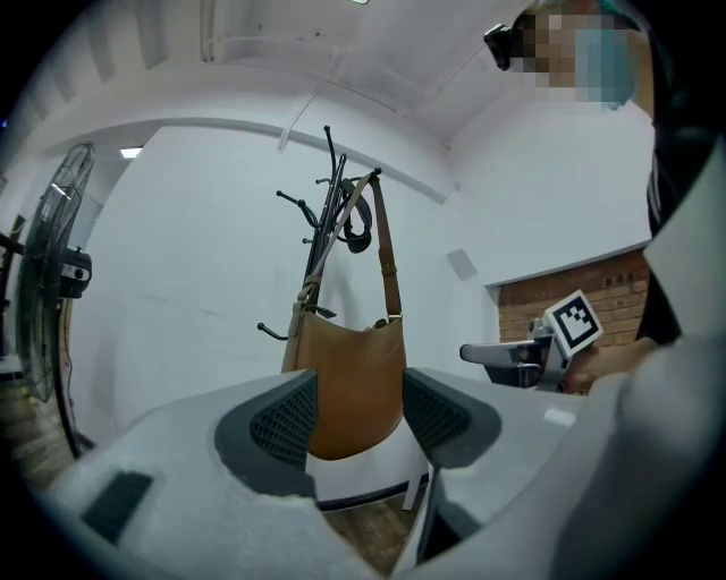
- How far apart, point to point, are the surface at (513, 206) and the surface at (285, 264)? A rough figure will do. Reply in plain English.
- Taking depth into account, the surface at (513, 206) and the surface at (285, 264) are 1.48 meters apart.
- Depth to the surface at (382, 299), please. A rough figure will do. Reply in plain English.
- The distance from the camera to the surface at (382, 299) comes out to 0.88 meters.
- How far away does the surface at (229, 159) sit from the point where this was shot? A rough figure will do. Reply in plain English.
- The estimated depth of the surface at (229, 159) from the camera is 0.67 meters.
- What's the z-distance of the surface at (452, 199) from the camera? A rough figure will do. Reply in plain English.
- The surface at (452, 199) has a depth from the camera of 1.26 meters.
